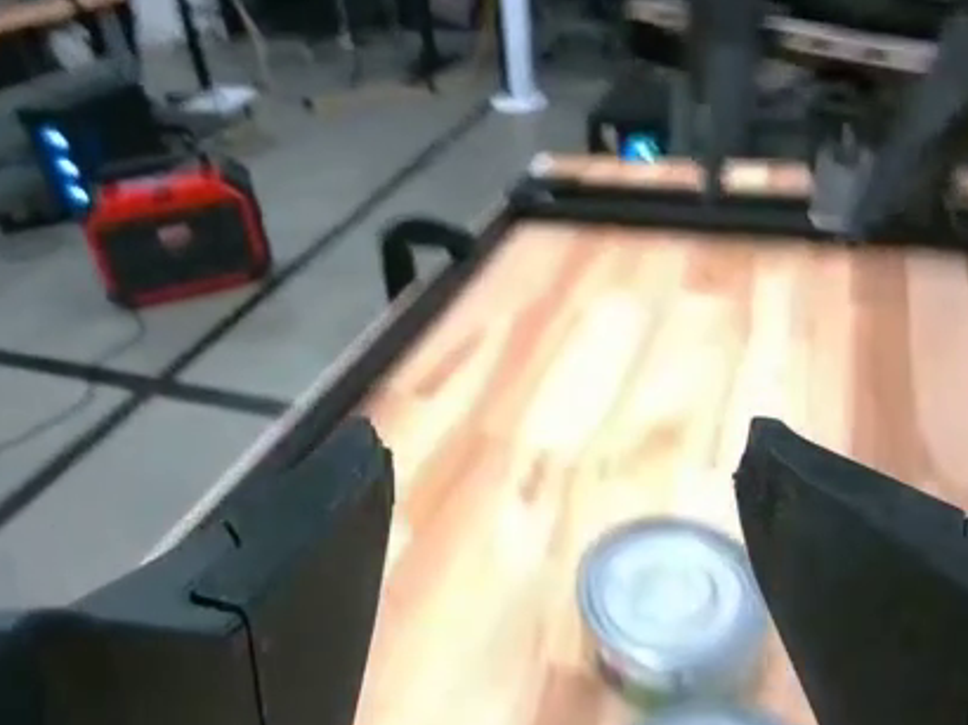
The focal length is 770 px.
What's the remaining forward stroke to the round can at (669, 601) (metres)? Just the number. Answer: 0.19
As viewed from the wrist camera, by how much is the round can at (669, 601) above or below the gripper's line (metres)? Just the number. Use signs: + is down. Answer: +0.18
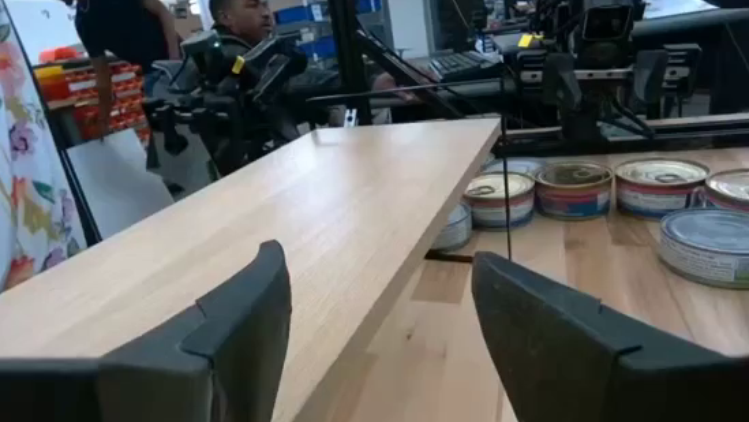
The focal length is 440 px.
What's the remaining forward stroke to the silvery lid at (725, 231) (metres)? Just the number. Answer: 0.23
